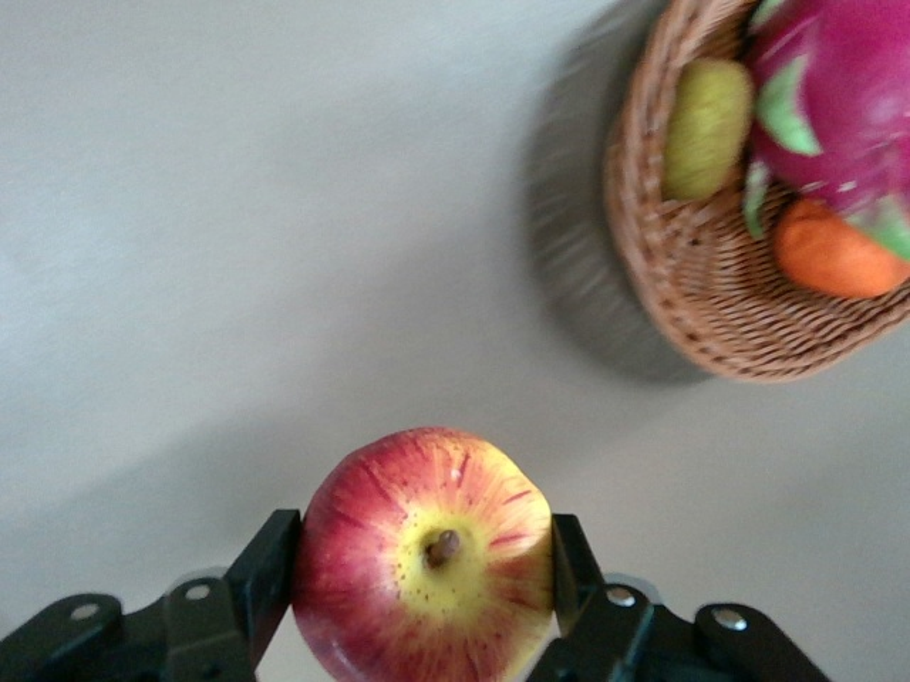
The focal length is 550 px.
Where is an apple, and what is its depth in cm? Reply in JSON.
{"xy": [424, 567], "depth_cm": 13.0}
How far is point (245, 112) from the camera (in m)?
0.26
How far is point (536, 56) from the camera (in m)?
0.29
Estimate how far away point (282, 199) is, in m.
0.27
